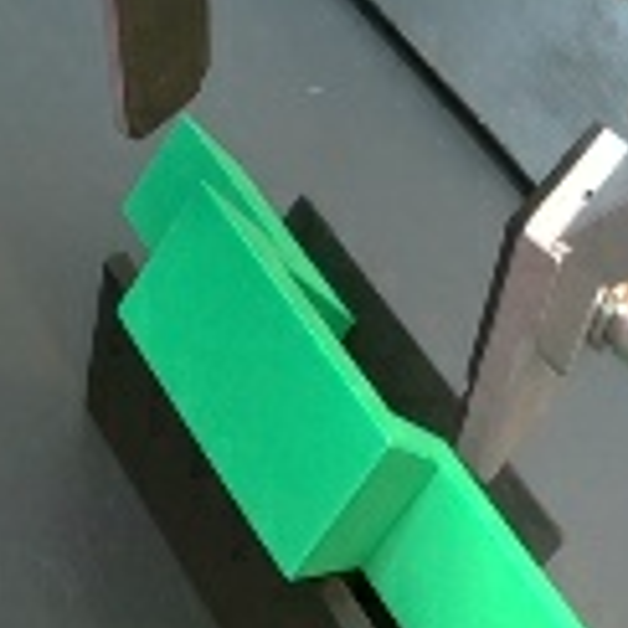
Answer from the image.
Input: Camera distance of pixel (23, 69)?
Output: About 32.3 centimeters.
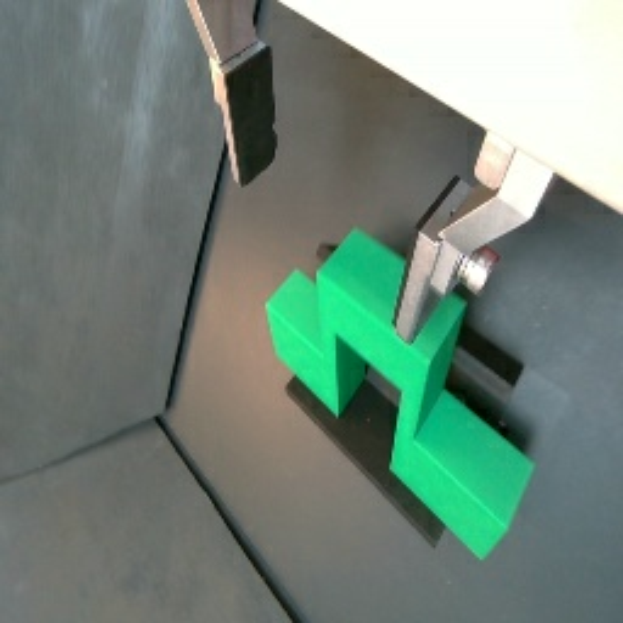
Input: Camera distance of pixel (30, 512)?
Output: About 39.4 centimeters.
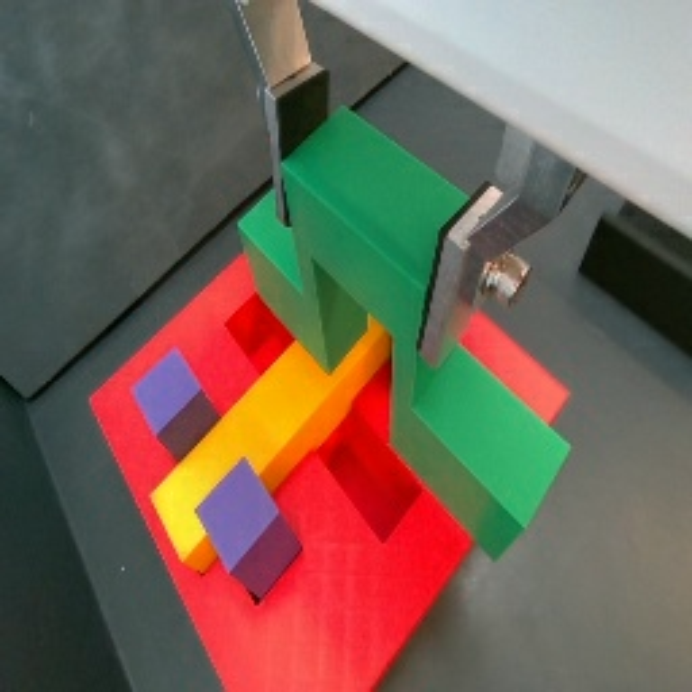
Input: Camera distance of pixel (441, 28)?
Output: About 6.9 centimeters.
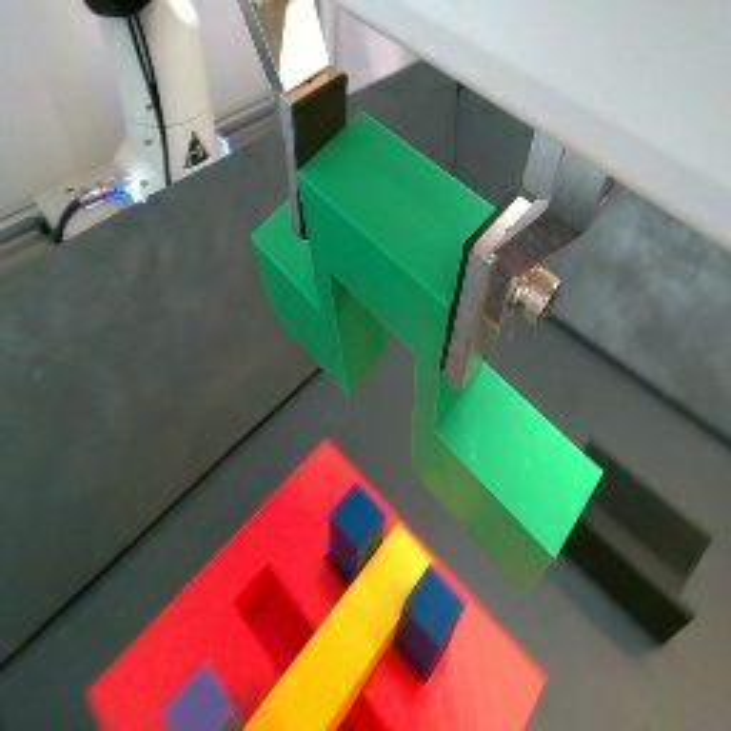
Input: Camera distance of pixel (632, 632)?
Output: About 39.5 centimeters.
